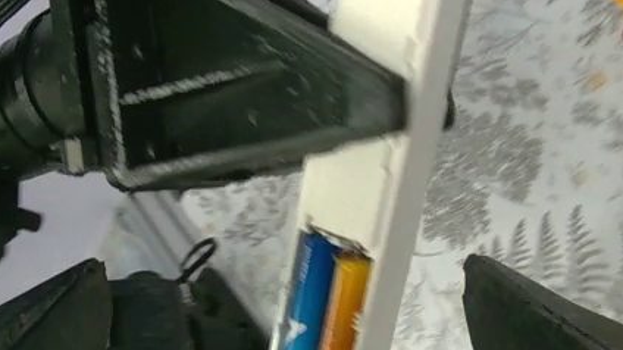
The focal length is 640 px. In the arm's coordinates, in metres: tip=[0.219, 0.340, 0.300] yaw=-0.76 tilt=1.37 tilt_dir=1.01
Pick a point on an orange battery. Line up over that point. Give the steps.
Orange battery: pixel (350, 281)
Where the gripper would land: (369, 295)
Error right in the picture ≈ -0.003 m
Error up in the picture ≈ 0.004 m
Picture right, in the arm's axes = (cos(yaw), sin(yaw)) = (cos(-0.76), sin(-0.76)) = (0.725, -0.689)
Picture up, in the arm's axes = (-sin(yaw), cos(yaw)) = (0.689, 0.725)
Move = error right × picture right + error up × picture up = -0.003 × (0.725, -0.689) + 0.004 × (0.689, 0.725) = (0.001, 0.005) m
New position = tip + move = (0.219, 0.340) + (0.001, 0.005) = (0.220, 0.345) m
Distance to move = √(0.001² + 0.005²) = 0.005 m
Lined up before the move (within 0.02 m)? 0.005 < 0.02, so yes
